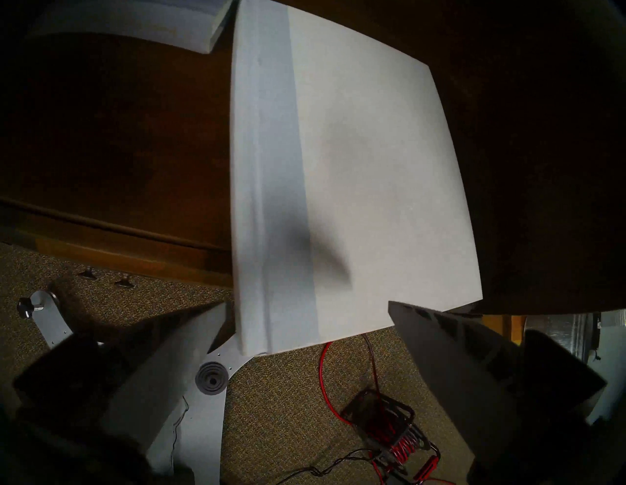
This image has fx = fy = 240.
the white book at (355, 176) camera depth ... 0.150 meters
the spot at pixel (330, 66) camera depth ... 0.160 meters
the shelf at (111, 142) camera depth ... 0.111 meters
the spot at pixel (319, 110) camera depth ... 0.148 meters
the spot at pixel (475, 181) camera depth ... 0.249 meters
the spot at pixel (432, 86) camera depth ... 0.215 meters
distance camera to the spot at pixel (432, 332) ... 0.080 meters
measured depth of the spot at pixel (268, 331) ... 0.111 meters
